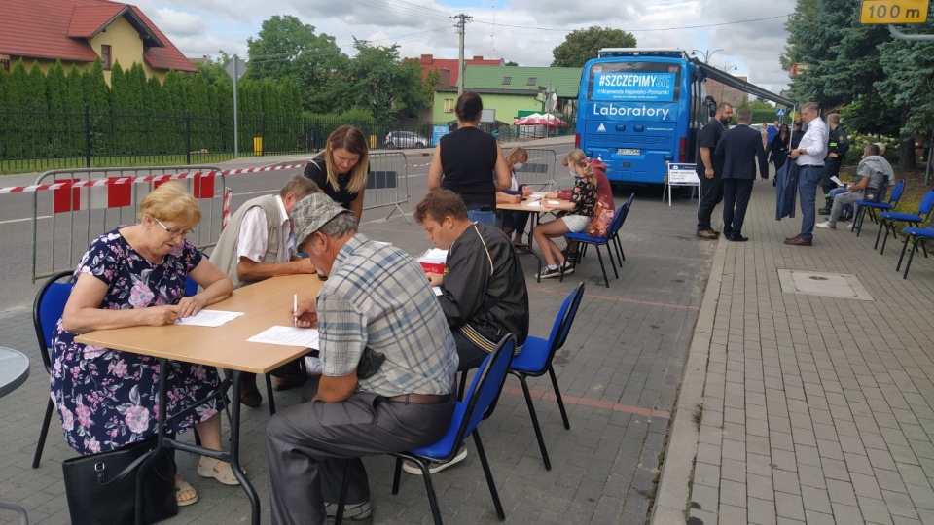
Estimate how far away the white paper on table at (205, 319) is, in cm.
344.1
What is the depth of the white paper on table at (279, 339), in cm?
320.1
